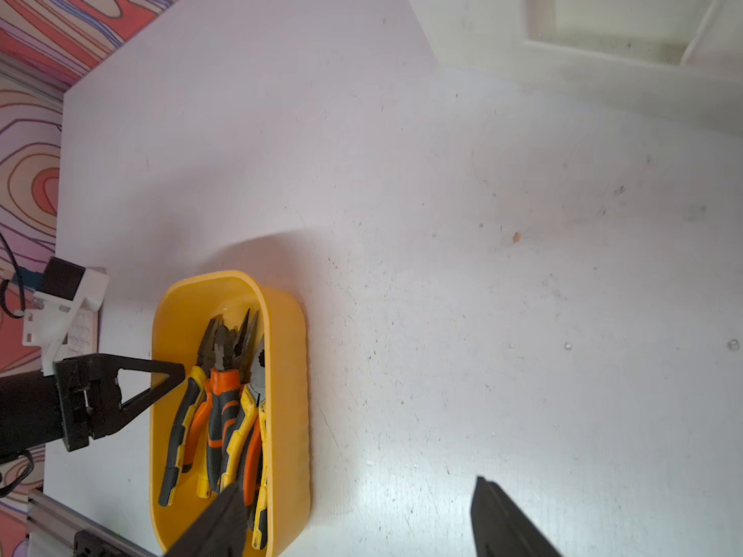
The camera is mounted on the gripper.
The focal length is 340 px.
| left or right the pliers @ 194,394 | left |
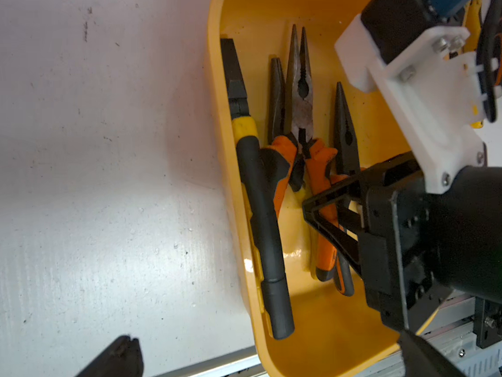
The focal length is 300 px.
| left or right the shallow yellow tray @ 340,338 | right |
